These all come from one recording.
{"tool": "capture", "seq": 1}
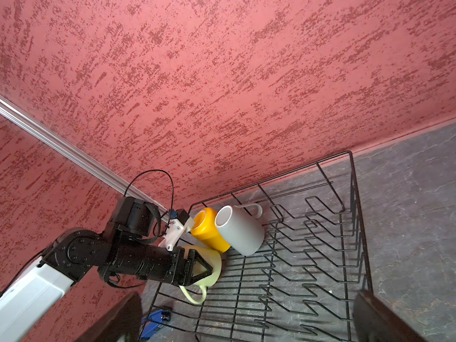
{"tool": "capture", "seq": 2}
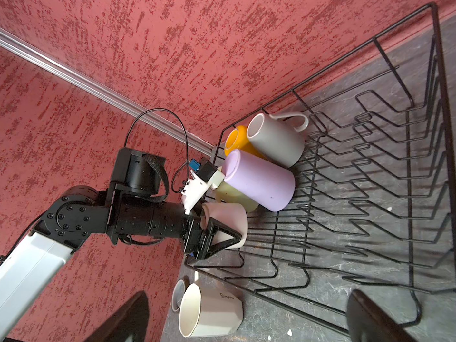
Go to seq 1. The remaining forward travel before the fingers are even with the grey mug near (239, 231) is 12 inches.
